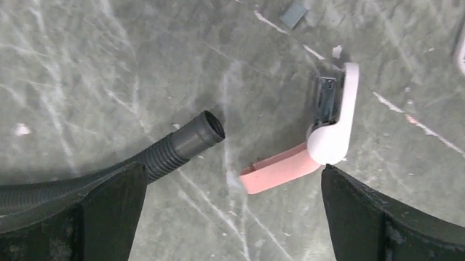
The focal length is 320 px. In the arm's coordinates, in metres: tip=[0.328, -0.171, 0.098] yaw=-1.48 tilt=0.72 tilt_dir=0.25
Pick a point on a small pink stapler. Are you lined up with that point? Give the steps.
Small pink stapler: at (324, 148)
Spot straight below the gripper: (254, 134)
Error right in the picture ≈ 0.048 m
Error up in the picture ≈ -0.001 m
Picture right, in the arm's axes = (cos(yaw), sin(yaw)) = (cos(-1.48), sin(-1.48)) = (0.091, -0.996)
Picture up, in the arm's axes = (-sin(yaw), cos(yaw)) = (0.996, 0.091)
Move = error right · picture right + error up · picture up = 0.048 · (0.091, -0.996) + (-0.001) · (0.996, 0.091) = (0.003, -0.048) m
New position = tip + move = (0.328, -0.171) + (0.003, -0.048) = (0.331, -0.219) m
Length of the move = √(0.003² + (-0.048)²) = 0.048 m
Lined up (within 0.02 m)? 0.048 ≥ 0.02, so no
